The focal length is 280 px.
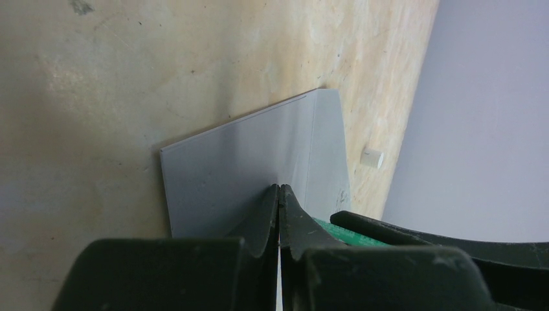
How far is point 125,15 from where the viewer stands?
0.217 ft

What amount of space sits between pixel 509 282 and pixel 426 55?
611mm

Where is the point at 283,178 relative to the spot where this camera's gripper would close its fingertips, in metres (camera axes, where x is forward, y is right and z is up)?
(0.009, 0.003, 0.006)

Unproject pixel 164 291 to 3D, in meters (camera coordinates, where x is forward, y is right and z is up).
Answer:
(0.031, -0.013, -0.015)

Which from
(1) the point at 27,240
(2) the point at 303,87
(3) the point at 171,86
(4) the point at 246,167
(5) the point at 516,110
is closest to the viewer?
(1) the point at 27,240

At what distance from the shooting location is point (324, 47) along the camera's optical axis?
162 mm

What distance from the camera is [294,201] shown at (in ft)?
0.394

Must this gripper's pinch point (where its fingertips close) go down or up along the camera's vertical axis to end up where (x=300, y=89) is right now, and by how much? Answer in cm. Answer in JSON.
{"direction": "up", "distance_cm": 5.5}

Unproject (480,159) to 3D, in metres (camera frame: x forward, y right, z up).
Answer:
(0.610, 0.443, -0.009)

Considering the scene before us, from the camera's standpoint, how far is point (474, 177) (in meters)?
0.620

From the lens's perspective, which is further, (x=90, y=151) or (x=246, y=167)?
(x=246, y=167)

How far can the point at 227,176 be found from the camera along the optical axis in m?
0.115

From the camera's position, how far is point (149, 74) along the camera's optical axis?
75 millimetres

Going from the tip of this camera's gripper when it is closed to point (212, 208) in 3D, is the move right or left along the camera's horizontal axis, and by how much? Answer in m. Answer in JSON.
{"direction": "left", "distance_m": 0.027}

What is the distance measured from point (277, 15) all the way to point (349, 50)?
9.8cm

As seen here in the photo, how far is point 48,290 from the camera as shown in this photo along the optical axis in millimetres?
68

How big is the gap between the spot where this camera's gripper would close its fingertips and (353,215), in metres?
0.050

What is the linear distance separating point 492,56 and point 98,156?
72.8 cm

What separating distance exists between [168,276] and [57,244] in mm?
54

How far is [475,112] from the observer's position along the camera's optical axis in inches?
23.61

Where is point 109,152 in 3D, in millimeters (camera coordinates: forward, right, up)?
(71, -44, 1)

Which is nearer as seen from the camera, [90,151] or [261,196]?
[90,151]

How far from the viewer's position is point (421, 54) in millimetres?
539

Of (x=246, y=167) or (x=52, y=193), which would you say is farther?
(x=246, y=167)

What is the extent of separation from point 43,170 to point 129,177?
0.067 feet

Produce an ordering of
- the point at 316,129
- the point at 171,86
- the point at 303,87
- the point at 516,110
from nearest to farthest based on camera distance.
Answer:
the point at 171,86
the point at 303,87
the point at 316,129
the point at 516,110

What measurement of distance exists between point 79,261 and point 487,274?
0.175 meters
